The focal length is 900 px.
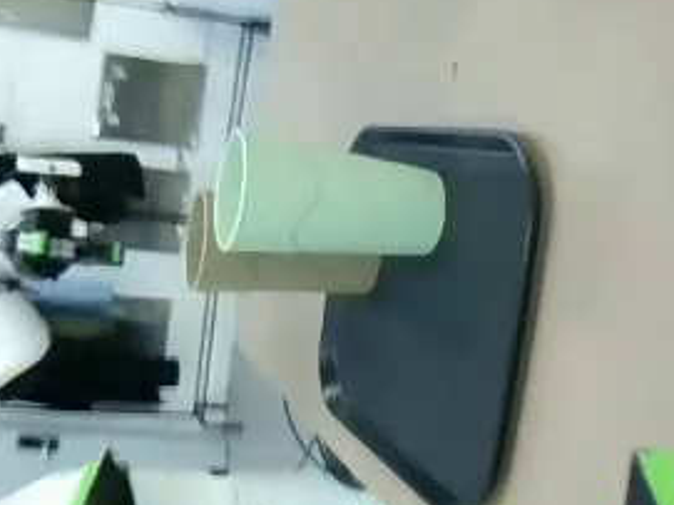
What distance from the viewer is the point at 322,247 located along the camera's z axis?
2.111ft

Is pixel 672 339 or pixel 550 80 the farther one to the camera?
pixel 550 80

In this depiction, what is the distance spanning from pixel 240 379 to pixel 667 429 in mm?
4074

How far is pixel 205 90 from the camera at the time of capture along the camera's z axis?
4.383 meters

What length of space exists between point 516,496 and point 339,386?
1.005 ft

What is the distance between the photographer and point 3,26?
404.0 centimetres

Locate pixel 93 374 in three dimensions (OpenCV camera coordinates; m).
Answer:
(-1.186, 0.595, 4.267)

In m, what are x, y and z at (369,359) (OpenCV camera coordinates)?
(0.027, 0.092, 0.769)

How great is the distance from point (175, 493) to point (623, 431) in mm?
713

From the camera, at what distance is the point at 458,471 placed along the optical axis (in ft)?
1.964

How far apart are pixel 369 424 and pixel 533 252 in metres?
0.275

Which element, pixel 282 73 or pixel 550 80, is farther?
pixel 282 73

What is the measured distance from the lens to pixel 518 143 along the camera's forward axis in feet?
1.831

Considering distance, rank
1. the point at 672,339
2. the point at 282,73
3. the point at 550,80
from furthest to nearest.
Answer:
the point at 282,73, the point at 550,80, the point at 672,339

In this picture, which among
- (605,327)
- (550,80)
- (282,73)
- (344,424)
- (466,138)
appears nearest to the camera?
(605,327)

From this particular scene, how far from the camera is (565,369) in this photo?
1.664ft

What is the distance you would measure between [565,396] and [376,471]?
27.1 centimetres

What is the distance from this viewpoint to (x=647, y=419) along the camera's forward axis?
1.421 ft

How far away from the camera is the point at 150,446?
442.1cm

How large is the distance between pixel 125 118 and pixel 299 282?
3.709 meters

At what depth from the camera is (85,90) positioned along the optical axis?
13.812ft

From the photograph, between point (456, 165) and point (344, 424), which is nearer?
point (456, 165)

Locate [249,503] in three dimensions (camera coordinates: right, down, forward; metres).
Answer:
(-0.108, 0.308, 1.078)
